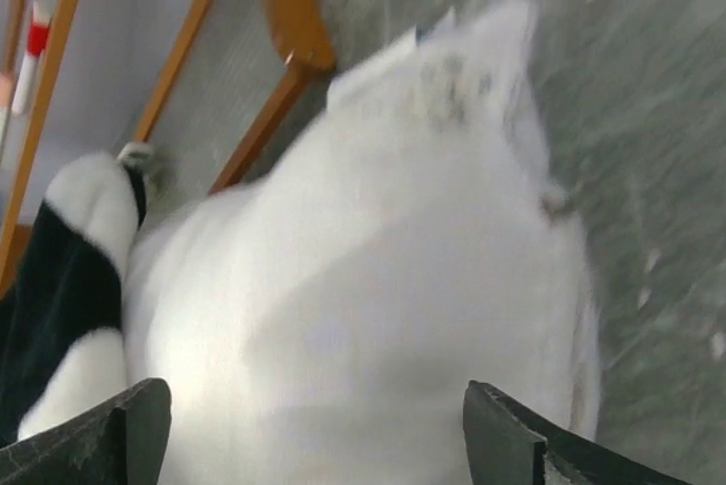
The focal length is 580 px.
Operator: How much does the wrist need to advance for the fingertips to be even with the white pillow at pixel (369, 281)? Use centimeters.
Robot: 4.5 cm
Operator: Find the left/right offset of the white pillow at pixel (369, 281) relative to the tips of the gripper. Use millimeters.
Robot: right 15 mm
